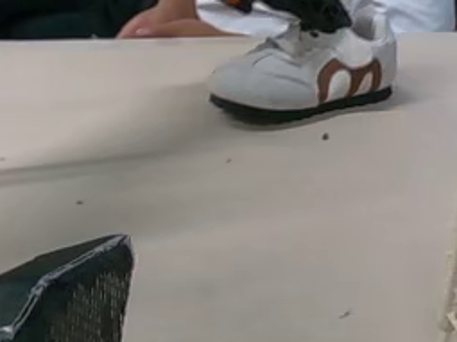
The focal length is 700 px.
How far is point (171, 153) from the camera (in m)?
0.45
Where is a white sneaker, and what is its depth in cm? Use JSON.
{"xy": [300, 76], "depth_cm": 49.8}
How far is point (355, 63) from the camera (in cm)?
51.7
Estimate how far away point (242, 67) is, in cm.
50.6
